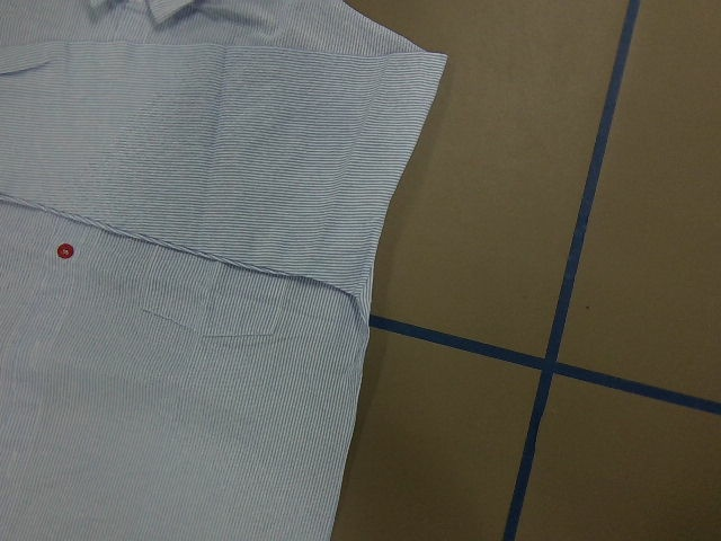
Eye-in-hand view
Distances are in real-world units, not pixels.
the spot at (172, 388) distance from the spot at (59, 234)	16.1 centimeters
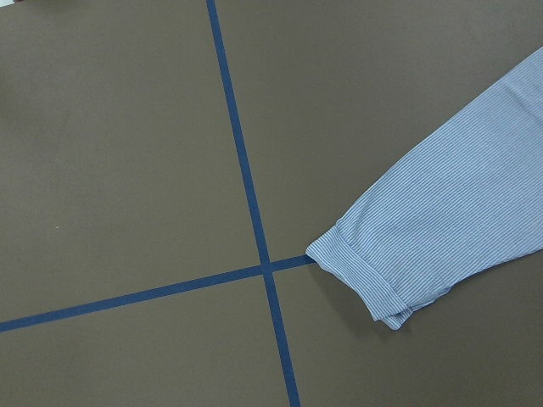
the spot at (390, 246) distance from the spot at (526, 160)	16.8 centimeters
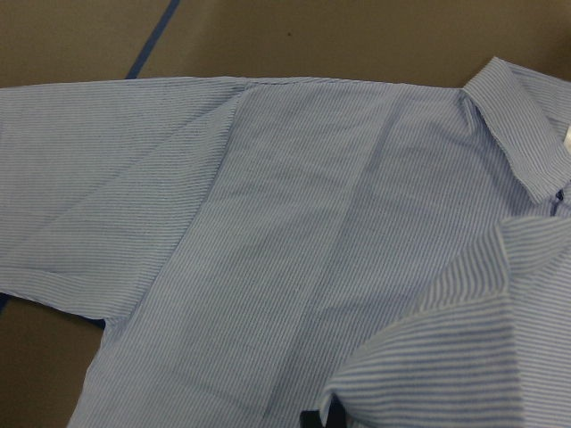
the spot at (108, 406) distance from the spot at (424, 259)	24.7 centimeters
